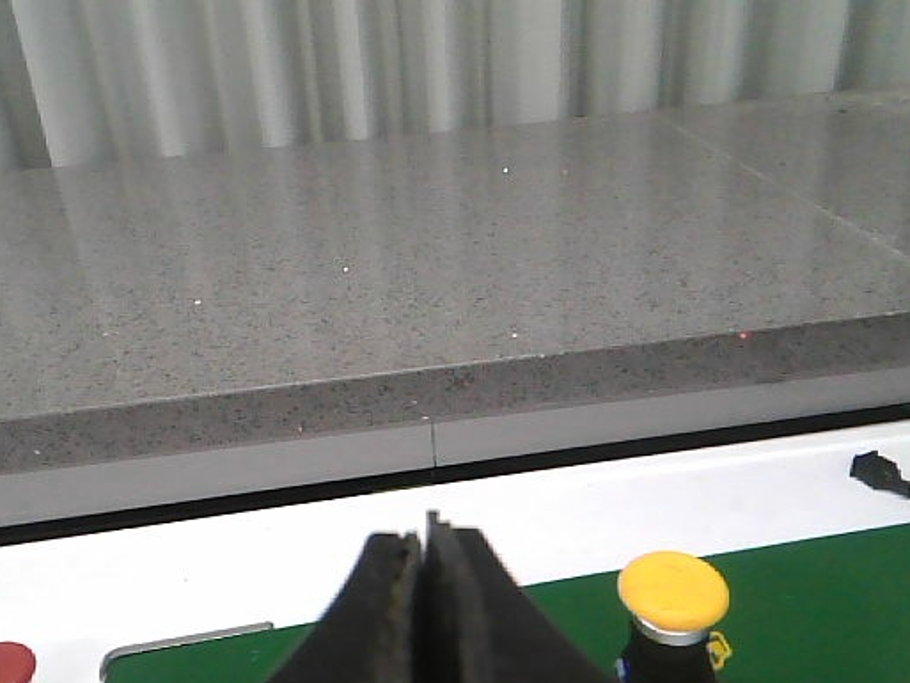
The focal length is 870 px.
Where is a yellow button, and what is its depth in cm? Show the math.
Location: (671, 589)
Edges: (619, 591), (728, 591)
Size in the image = 728 - 619 = 109 px
Real size: about 3.7 cm
Depth = focal length * real size / size in the image = 870 * 3.7 / 109 = 29.5 cm
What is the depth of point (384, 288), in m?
0.691
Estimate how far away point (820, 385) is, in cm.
63.1
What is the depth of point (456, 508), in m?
0.594
